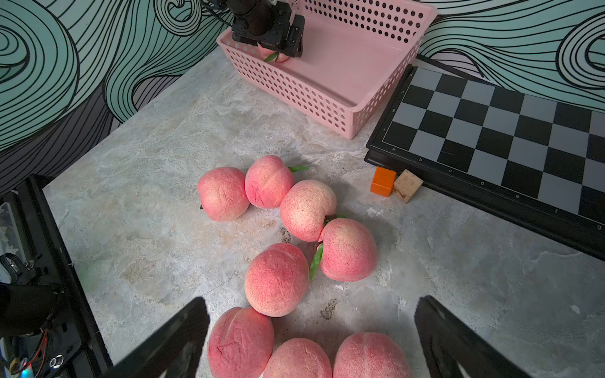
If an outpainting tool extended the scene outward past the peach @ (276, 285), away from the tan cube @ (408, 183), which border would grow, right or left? Left
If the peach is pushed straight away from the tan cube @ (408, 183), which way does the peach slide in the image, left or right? Left
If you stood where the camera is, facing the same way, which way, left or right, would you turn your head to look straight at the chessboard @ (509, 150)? Right
